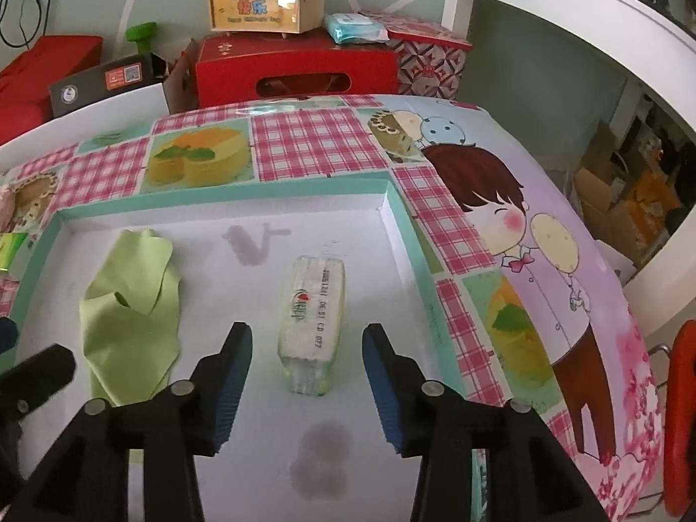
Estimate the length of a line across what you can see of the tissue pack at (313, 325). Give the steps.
Actual size ≈ 2.2 cm
Opposite edges: (282, 321), (340, 329)
Size in the image = √((340 − 282)² + (329 − 321)²) = 59 px
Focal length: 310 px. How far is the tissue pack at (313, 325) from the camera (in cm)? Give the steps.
Depth = focal length × actual size / size in the image = 310 × 2.2 / 59 = 11.6 cm
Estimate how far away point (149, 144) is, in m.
0.305
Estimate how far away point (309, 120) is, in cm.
32.3
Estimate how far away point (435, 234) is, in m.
0.226
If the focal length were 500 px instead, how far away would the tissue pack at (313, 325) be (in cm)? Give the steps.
Depth = focal length × actual size / size in the image = 500 × 2.2 / 59 = 18.6 cm
